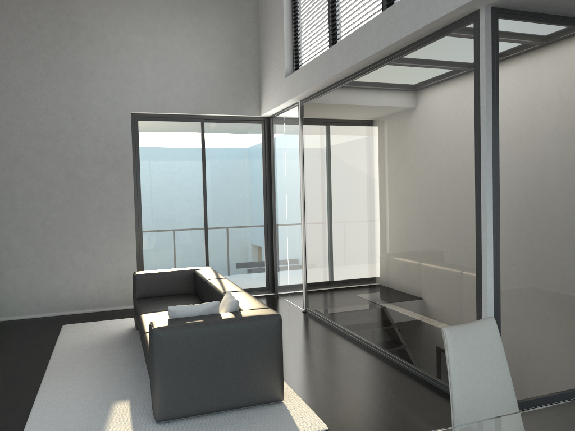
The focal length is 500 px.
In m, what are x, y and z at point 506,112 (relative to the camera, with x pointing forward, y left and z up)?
(3.30, -1.45, 0.68)

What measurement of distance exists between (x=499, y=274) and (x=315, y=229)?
2.92 meters

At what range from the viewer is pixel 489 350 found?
2.09m

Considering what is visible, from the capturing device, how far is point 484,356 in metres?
2.07

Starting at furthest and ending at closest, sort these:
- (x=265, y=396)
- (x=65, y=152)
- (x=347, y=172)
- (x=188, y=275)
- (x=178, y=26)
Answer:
(x=178, y=26) > (x=65, y=152) > (x=188, y=275) > (x=347, y=172) > (x=265, y=396)

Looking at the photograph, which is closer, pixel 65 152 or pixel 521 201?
pixel 521 201

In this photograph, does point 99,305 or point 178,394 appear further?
point 99,305

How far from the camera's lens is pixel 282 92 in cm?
647

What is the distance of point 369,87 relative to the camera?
183 inches

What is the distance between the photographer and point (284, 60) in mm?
6340

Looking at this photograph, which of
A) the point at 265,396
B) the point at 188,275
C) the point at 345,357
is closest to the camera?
the point at 265,396

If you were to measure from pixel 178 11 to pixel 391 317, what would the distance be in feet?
17.0

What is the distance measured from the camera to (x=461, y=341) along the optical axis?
2.03 meters

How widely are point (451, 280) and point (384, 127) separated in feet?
4.98

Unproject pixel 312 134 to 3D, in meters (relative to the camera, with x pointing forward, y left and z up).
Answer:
(5.98, -0.30, 0.97)

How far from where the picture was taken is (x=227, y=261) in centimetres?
746

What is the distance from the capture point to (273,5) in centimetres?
669

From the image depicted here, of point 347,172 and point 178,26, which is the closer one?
point 347,172

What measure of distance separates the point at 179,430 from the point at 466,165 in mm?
2609

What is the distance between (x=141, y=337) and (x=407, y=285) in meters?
2.32

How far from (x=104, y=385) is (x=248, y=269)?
369 cm

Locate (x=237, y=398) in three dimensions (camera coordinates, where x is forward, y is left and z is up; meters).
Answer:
(3.48, 0.35, -1.28)

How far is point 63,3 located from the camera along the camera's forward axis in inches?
256
